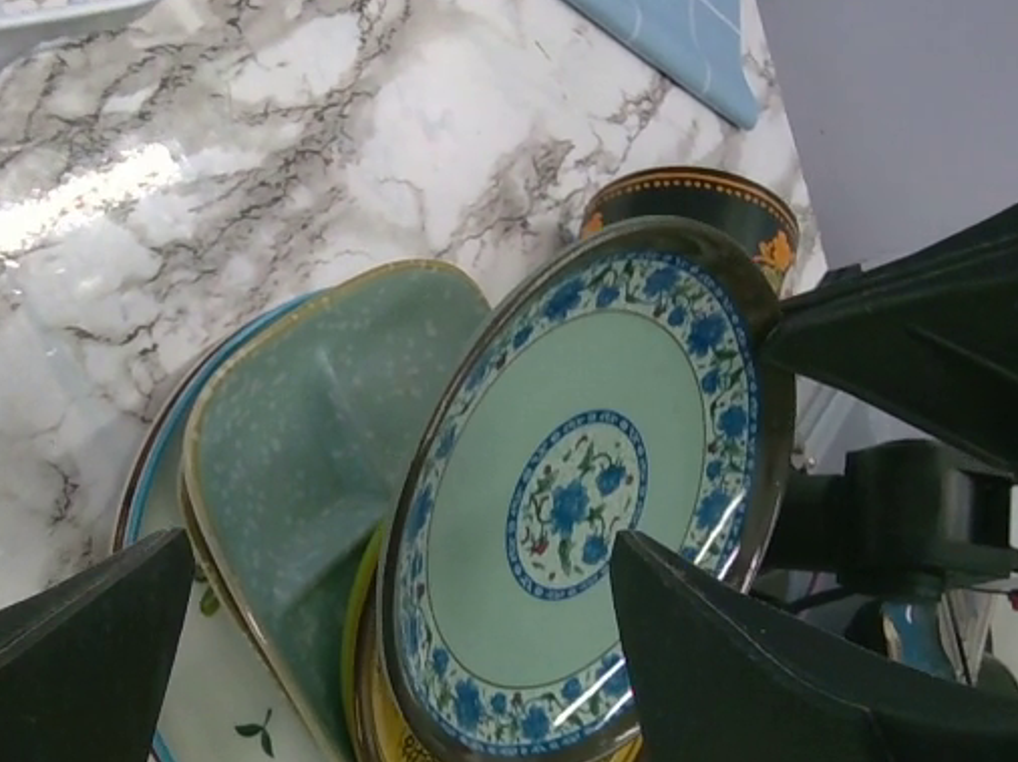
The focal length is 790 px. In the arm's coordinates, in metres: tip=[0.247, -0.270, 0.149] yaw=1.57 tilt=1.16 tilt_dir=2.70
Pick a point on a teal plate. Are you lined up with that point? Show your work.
Teal plate: at (612, 409)
Where the gripper would land if lowered straight down: (214, 545)
Error right in the picture ≈ 0.078 m
Error up in the picture ≈ 0.035 m
Picture right, in the arm's axes = (cos(yaw), sin(yaw)) = (cos(1.57), sin(1.57)) = (0.001, 1.000)
Picture up, in the arm's axes = (-sin(yaw), cos(yaw)) = (-1.000, 0.001)
Move = error right × picture right + error up × picture up = 0.078 × (0.001, 1.000) + 0.035 × (-1.000, 0.001) = (-0.035, 0.078) m
Target = tip + move = (0.247, -0.270) + (-0.035, 0.078) = (0.212, -0.192) m
Length of the move = √((-0.035)² + 0.078²) = 0.085 m
Lined up (within 0.02 m)? 0.085 ≥ 0.02, so no
